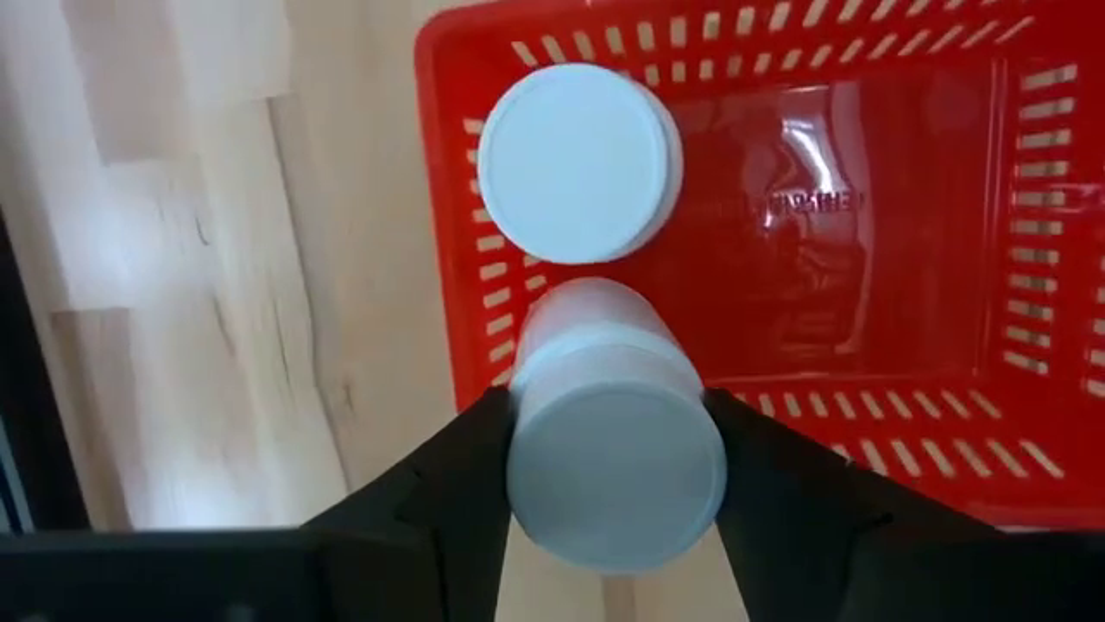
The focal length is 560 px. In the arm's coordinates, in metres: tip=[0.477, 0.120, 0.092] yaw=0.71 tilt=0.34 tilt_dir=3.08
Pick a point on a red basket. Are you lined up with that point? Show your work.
Red basket: at (869, 275)
Where the gripper would land: (609, 413)
Offset right in the picture ≈ 0.063 m
Offset up in the picture ≈ 0.025 m
Picture right, in the arm's axes = (cos(yaw), sin(yaw)) = (cos(0.71), sin(0.71)) = (0.758, 0.652)
Picture up, in the arm's axes = (-sin(yaw), cos(yaw)) = (-0.652, 0.758)
Move = offset right · picture right + offset up · picture up = 0.063 · (0.758, 0.652) + 0.025 · (-0.652, 0.758) = (0.031, 0.060) m
Target = tip + move = (0.477, 0.120) + (0.031, 0.060) = (0.508, 0.180) m
Distance to move = √(0.031² + 0.060²) = 0.068 m
Lined up (within 0.02 m)? 0.068 ≥ 0.02, so no
